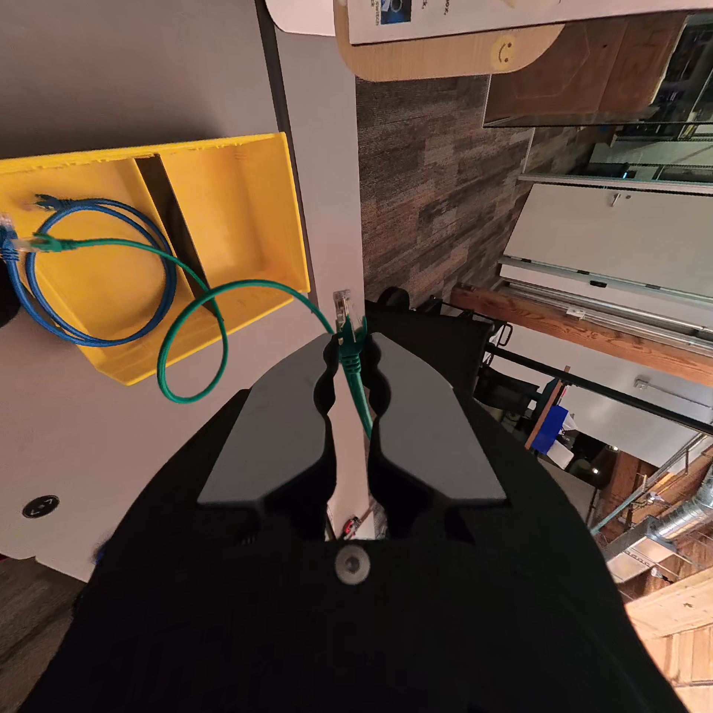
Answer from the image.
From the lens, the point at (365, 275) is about 190.8 centimetres away.
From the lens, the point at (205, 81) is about 36.3 centimetres away.
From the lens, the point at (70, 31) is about 27.5 centimetres away.
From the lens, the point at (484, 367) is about 242.8 centimetres away.
